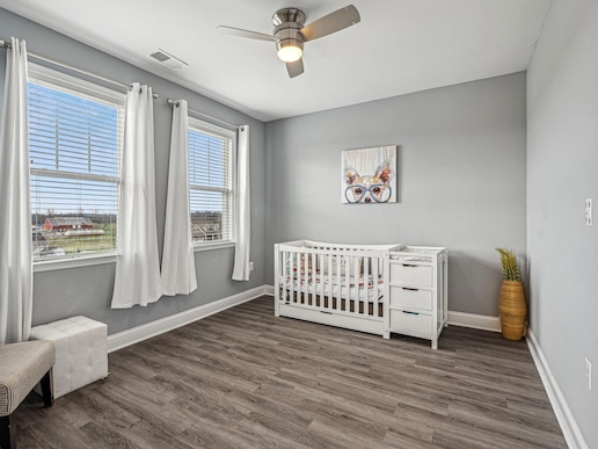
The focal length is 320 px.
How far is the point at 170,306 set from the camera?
3.21 metres

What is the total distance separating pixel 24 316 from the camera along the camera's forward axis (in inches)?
77.6

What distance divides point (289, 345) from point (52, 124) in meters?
2.65

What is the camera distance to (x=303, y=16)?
2157 mm

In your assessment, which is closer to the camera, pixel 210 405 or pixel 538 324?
pixel 210 405

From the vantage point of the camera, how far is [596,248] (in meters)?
1.45

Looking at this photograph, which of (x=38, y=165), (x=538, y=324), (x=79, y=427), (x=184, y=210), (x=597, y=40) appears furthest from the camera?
(x=184, y=210)

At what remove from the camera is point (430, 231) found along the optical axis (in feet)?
12.1

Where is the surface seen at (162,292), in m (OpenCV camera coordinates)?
(-1.34, 0.67, 3.03)

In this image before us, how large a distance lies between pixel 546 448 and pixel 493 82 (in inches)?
123

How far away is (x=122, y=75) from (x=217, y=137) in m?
1.33

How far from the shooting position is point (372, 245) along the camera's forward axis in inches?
155

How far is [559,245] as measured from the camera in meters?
2.04

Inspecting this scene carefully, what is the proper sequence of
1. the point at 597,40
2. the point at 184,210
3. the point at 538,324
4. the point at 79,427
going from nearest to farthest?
1. the point at 597,40
2. the point at 79,427
3. the point at 538,324
4. the point at 184,210

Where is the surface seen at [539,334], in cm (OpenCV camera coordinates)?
(183, 84, 265)

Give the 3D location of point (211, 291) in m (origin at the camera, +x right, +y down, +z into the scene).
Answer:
(-1.06, 0.80, 3.75)

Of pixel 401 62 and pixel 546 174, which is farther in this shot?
pixel 401 62

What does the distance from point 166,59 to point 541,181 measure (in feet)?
10.5

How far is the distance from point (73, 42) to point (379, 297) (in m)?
3.46

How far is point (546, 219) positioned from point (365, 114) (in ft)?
7.44

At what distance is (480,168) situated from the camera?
11.3ft

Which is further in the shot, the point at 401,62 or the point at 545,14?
the point at 401,62

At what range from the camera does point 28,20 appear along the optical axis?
2072mm
